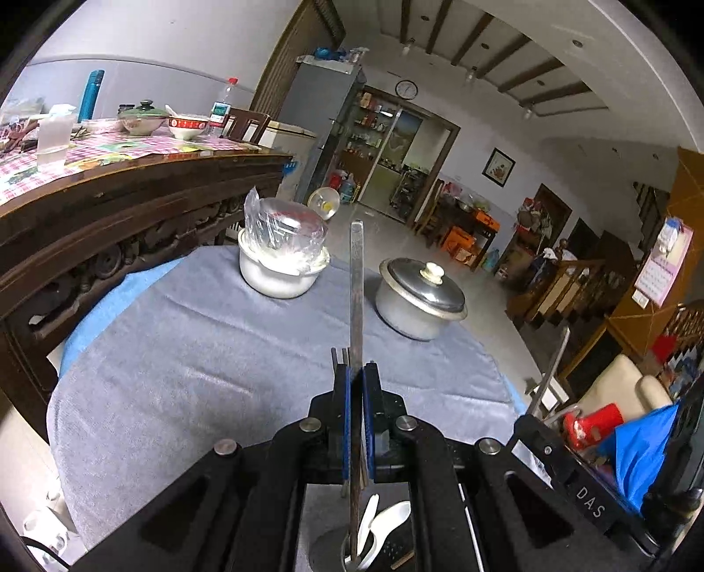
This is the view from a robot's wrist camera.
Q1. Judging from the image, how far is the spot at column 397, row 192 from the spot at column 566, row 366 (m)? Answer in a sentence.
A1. The 3D distance between the spot at column 397, row 192 and the spot at column 566, row 366 comes to 4.042 m.

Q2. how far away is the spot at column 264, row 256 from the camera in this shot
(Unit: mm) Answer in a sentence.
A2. The distance from the camera to the spot at column 264, row 256 is 440 mm.

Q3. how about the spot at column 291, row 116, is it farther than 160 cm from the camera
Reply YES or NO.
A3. YES

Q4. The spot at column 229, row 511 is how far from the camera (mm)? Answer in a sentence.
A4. Relative to the camera, the spot at column 229, row 511 sits at a depth of 50 mm.

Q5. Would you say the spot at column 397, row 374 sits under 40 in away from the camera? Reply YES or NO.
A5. YES

